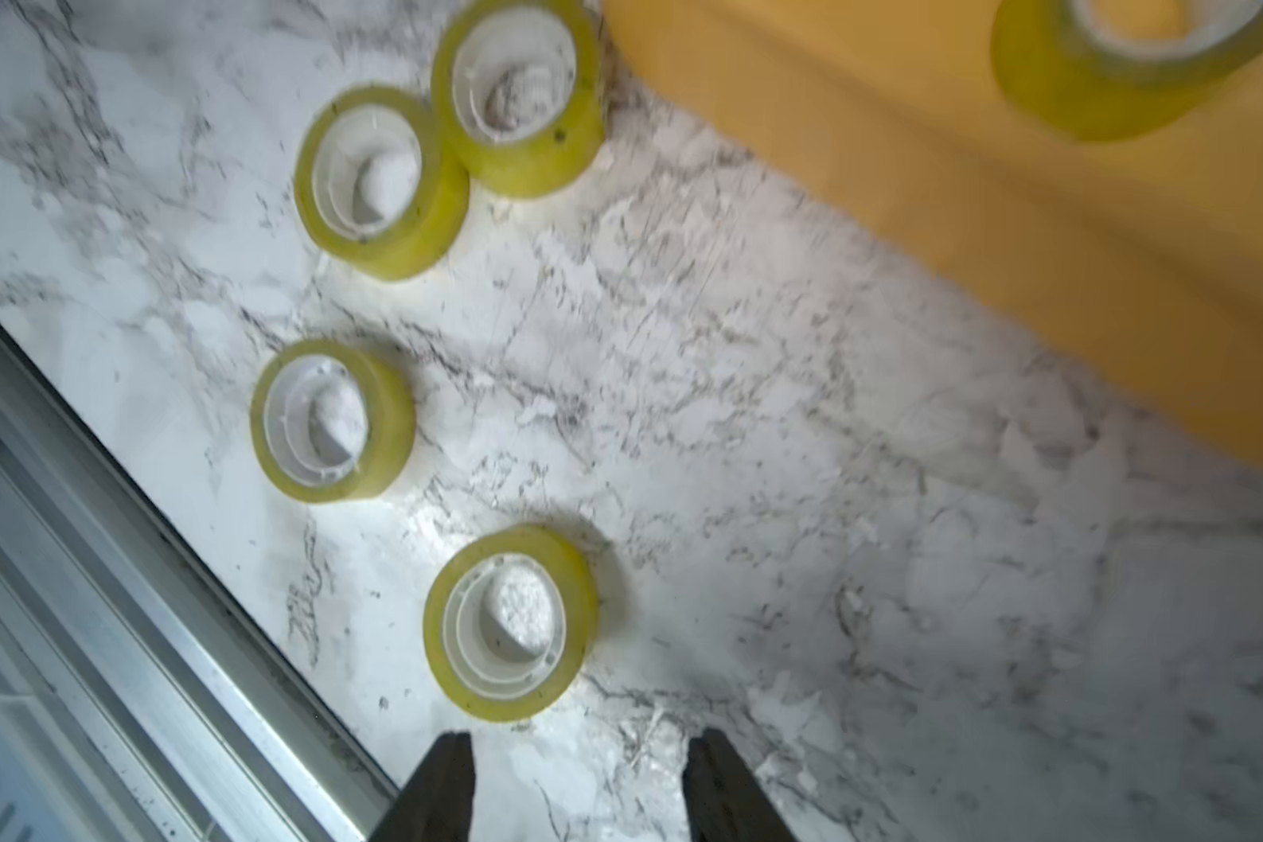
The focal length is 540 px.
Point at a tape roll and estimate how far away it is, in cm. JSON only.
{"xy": [516, 61], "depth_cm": 15.9}
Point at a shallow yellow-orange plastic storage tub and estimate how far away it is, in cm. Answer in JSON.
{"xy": [1174, 247], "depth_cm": 12.5}
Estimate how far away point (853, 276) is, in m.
0.14
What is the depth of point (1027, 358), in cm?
13.3
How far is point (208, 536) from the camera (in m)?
0.19
